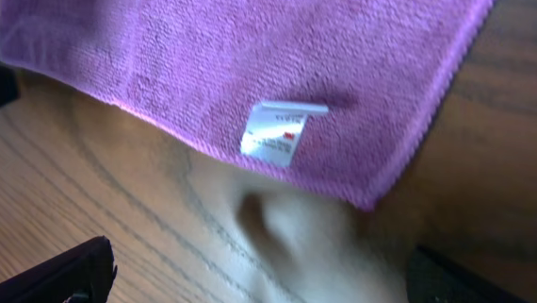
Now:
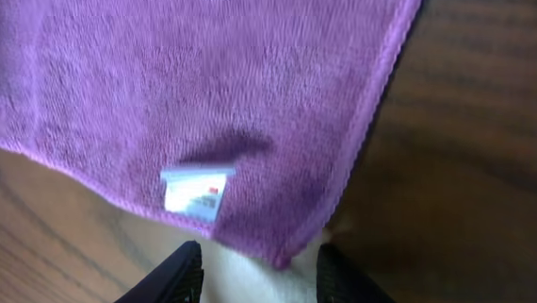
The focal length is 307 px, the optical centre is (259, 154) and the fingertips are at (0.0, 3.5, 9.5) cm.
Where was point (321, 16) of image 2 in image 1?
out of view
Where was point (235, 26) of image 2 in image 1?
out of view
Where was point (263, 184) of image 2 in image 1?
[340, 129]
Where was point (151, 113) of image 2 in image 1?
[239, 62]
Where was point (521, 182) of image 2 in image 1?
out of view
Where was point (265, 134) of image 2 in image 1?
[347, 81]
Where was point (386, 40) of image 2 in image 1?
out of view
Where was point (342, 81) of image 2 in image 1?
[430, 33]
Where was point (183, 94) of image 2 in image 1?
[274, 43]
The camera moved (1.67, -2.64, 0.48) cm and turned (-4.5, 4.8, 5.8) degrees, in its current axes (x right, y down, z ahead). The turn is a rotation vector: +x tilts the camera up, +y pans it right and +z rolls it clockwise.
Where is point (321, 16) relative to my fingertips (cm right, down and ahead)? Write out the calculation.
In image 1: out of view, so can't triangulate
Depth: about 8.4 cm
Right of the camera = (x - centre x) * depth / focal length = (321 - 259) * 8.4 / 307 = 1.7 cm
Down from the camera = (y - centre y) * depth / focal length = (16 - 154) * 8.4 / 307 = -3.8 cm
From the fingertips = (right, down, depth) - fingertips = (1.7, -3.8, 8.4) - (0.0, 3.5, 9.5) = (1.7, -7.3, -1.1) cm
Would the fingertips close on that exact spot? no
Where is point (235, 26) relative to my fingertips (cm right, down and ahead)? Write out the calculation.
In image 1: out of view, so can't triangulate
Depth: about 9.4 cm
Right of the camera = (x - centre x) * depth / focal length = (235 - 259) * 9.4 / 307 = -0.7 cm
Down from the camera = (y - centre y) * depth / focal length = (26 - 154) * 9.4 / 307 = -3.9 cm
From the fingertips = (right, down, depth) - fingertips = (-0.7, -3.9, 9.4) - (0.0, 3.5, 9.5) = (-0.7, -7.4, -0.1) cm
Would the fingertips close on that exact spot? no
